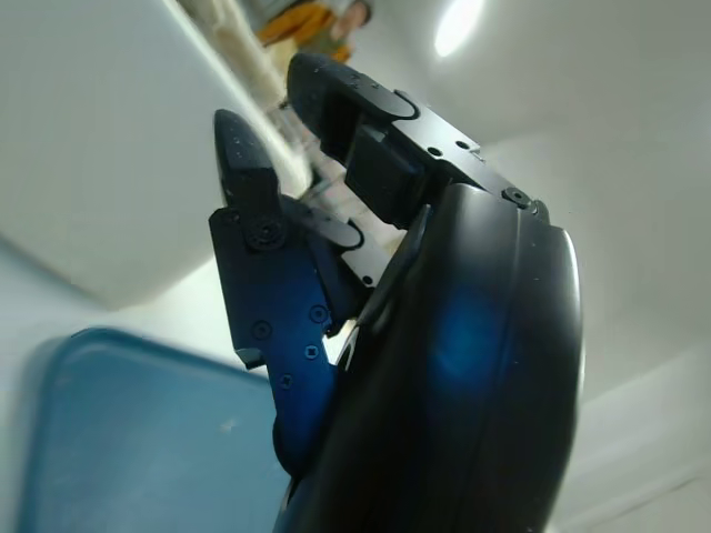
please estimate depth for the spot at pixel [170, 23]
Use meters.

0.153 meters.

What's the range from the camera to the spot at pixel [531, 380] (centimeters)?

Its depth is about 5.5 centimeters.

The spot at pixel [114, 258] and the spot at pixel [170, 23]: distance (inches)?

Approximately 5.2 inches.

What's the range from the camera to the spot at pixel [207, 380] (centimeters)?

Its depth is about 24.8 centimeters.

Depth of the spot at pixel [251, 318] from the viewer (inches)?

It's about 2.9 inches away.

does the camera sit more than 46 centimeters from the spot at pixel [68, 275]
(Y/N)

N.

